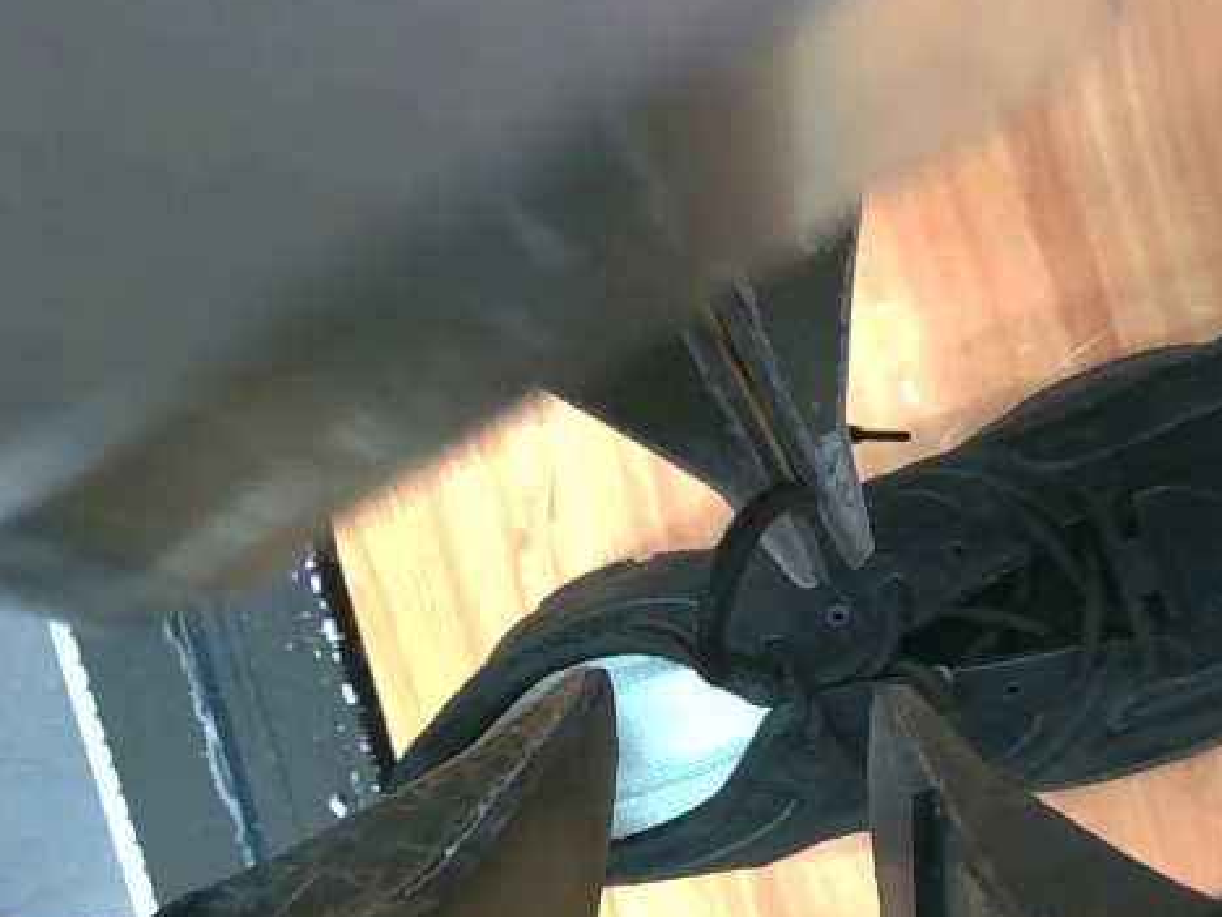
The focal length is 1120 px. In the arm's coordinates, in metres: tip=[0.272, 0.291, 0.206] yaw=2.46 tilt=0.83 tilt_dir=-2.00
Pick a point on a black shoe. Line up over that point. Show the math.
Black shoe: at (1212, 515)
Going straight down, the gripper lands at: (937, 572)
Gap right in the image ≈ 0.069 m
Gap up in the image ≈ 0.020 m
Image right, in the arm's axes = (cos(yaw), sin(yaw)) = (cos(2.46), sin(2.46)) = (-0.777, 0.630)
Image up, in the arm's axes = (-sin(yaw), cos(yaw)) = (-0.630, -0.777)
Move = gap right · image right + gap up · image up = 0.069 · (-0.777, 0.630) + 0.020 · (-0.630, -0.777) = (-0.066, 0.028) m
Goal = tip + move = (0.272, 0.291) + (-0.066, 0.028) = (0.206, 0.319) m
Length of the move = √((-0.066)² + 0.028²) = 0.072 m
Lined up before moving (within 0.02 m)? 0.072 ≥ 0.02, so no
